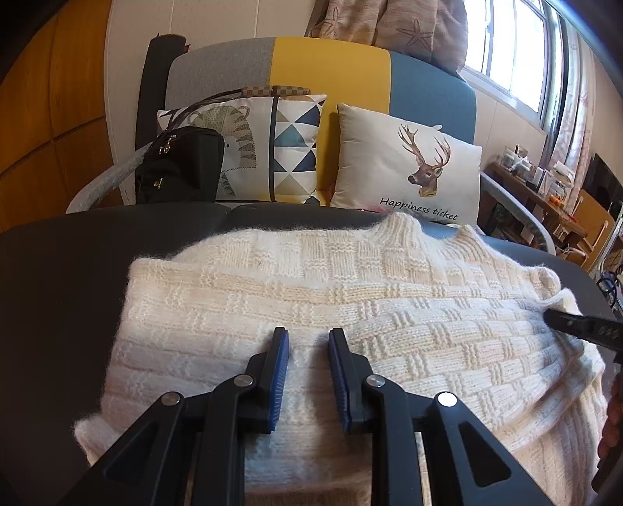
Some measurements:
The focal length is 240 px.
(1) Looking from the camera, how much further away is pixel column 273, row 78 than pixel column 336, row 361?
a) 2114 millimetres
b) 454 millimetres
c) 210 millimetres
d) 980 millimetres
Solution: b)
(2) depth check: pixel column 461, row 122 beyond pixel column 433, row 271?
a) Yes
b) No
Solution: a)
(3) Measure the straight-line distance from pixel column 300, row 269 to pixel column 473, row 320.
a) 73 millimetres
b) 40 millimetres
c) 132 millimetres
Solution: c)
